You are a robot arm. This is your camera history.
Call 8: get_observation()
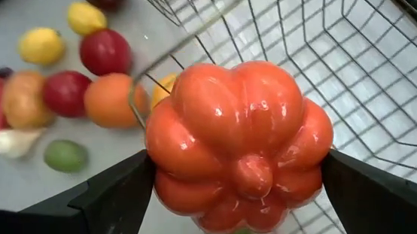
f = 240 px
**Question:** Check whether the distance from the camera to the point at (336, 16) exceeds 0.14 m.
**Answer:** yep

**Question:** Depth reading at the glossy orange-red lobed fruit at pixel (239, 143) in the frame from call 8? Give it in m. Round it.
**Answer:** The camera is 0.08 m from the glossy orange-red lobed fruit at pixel (239, 143) in the frame from call 8.

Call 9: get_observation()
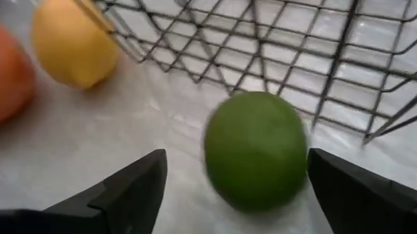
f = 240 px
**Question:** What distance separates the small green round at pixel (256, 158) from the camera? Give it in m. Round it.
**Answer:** The depth is 0.10 m.

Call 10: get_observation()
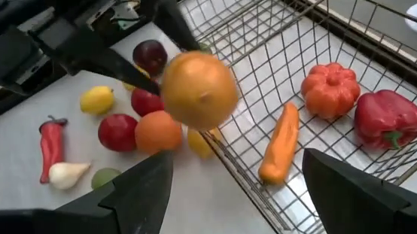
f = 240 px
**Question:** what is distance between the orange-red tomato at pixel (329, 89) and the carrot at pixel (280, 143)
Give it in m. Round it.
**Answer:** Best guess: 0.10 m.

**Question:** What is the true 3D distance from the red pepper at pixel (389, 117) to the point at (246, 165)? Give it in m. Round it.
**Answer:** Approximately 0.20 m.

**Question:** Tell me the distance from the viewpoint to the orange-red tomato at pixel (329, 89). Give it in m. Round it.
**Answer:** It's about 0.34 m away.

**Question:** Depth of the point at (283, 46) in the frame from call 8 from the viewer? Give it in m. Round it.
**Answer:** It's roughly 0.32 m from the lens.

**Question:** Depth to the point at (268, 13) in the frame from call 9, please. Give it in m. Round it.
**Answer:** Its depth is about 0.19 m.

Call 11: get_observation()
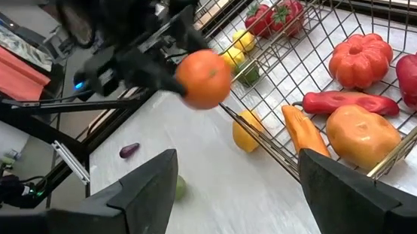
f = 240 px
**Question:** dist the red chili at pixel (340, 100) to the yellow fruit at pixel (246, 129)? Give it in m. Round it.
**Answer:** Straight line: 0.16 m.

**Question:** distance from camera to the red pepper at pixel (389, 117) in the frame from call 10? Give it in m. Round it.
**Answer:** 0.29 m.

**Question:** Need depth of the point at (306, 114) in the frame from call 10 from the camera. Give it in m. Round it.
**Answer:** That's 0.39 m.

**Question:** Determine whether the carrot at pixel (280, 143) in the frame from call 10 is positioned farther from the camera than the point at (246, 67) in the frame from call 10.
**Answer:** nope

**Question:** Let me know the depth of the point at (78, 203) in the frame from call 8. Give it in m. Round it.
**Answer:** The depth is 0.06 m.

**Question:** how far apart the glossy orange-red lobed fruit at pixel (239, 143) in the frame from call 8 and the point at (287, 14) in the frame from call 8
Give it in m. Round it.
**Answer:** I'd say 0.30 m.

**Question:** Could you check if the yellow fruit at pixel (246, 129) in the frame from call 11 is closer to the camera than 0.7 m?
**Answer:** yep

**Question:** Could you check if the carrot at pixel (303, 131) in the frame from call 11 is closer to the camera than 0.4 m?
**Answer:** yep

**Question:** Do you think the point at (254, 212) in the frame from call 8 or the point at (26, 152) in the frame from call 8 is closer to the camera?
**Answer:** The point at (254, 212) in the frame from call 8 is nearer the lens.

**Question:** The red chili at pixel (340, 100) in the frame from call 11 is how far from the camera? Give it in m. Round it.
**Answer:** Depth: 0.34 m.

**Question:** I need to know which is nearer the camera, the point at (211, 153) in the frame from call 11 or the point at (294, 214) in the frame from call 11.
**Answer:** The point at (294, 214) in the frame from call 11, I think.

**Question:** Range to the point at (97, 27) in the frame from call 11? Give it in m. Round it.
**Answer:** Looks like 0.31 m.

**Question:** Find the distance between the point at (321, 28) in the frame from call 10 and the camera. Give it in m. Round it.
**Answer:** It's 0.47 m away.

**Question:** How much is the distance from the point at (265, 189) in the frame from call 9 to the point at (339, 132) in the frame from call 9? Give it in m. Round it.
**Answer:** 0.06 m

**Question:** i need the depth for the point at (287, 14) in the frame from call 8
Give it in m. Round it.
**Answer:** I'd say 0.33 m.

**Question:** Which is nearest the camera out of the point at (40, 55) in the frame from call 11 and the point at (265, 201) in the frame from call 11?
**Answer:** I'd say the point at (265, 201) in the frame from call 11.

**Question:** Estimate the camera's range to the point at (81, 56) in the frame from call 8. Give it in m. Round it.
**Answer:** Looks like 0.34 m.

